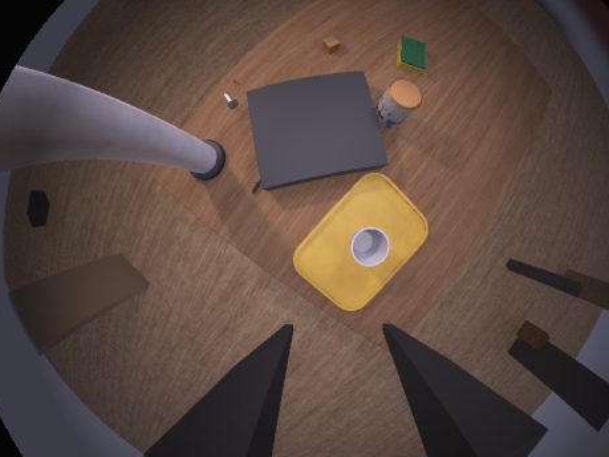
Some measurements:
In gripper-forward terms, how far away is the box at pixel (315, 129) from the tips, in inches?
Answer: 11 in ahead.
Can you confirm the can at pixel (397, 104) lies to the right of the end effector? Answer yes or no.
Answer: yes
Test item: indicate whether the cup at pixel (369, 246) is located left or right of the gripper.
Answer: Going by the photo, right.
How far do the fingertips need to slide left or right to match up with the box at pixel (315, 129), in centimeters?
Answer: Estimate: 3 cm to the left.
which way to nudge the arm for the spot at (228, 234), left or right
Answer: Left.
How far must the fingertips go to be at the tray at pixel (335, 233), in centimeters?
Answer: Approximately 34 cm.
